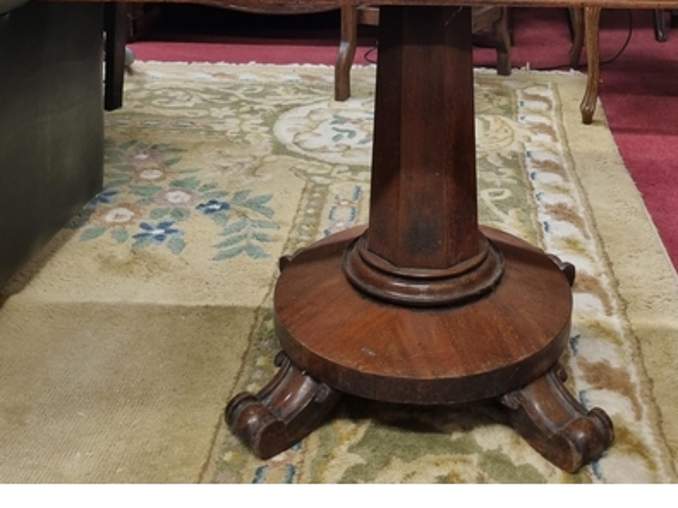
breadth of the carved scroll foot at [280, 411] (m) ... 0.09
